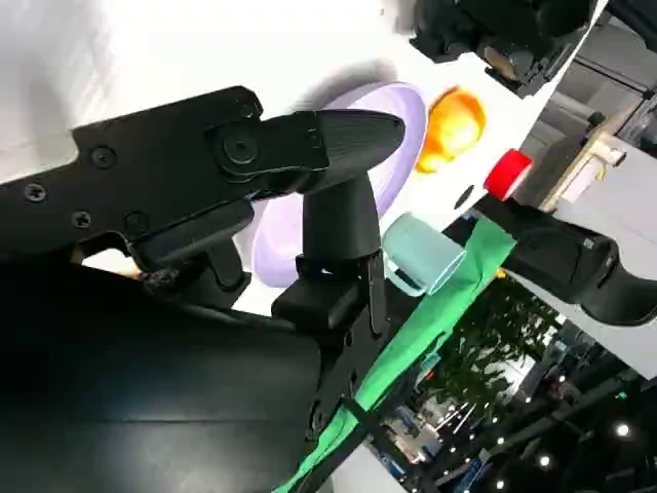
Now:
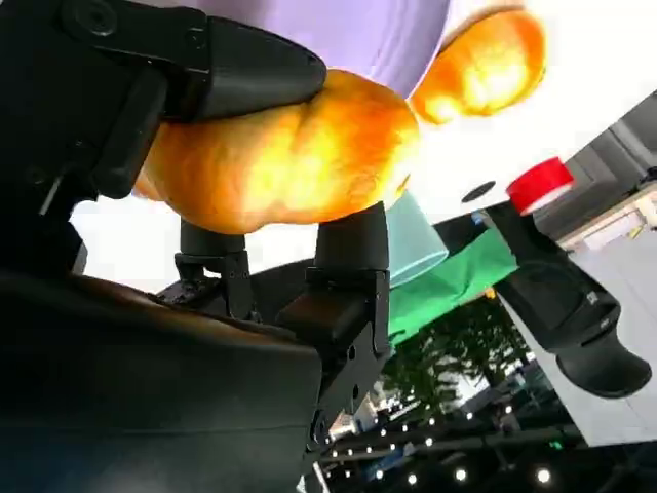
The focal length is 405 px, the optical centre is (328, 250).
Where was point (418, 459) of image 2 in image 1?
[498, 462]
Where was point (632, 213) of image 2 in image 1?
[592, 158]
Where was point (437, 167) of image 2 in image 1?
[432, 193]
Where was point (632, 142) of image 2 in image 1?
[568, 102]
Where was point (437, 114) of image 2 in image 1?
[431, 166]
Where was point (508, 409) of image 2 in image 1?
[561, 378]
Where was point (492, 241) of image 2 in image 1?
[486, 229]
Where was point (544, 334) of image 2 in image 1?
[563, 290]
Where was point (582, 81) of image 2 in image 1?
[508, 100]
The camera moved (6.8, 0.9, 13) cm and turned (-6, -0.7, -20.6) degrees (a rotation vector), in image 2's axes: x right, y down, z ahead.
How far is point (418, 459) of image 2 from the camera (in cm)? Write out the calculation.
Match in image 1: (498, 462)
Lens distortion: small
Corrected for the turn = (498, 462) rotated by (6, 0.7, 20.6) degrees = (420, 456)
Shift in y = 456 - 459 = -3 px, too small to triangulate
Depth ≈ 451.4 cm
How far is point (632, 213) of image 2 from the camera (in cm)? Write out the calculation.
Match in image 1: (592, 158)
Lens distortion: small
Corrected for the turn = (592, 158) rotated by (6, 0.7, 20.6) degrees = (627, 216)
Shift in x = 627 - 632 = -5 px, too small to triangulate
Depth ≈ 176.0 cm
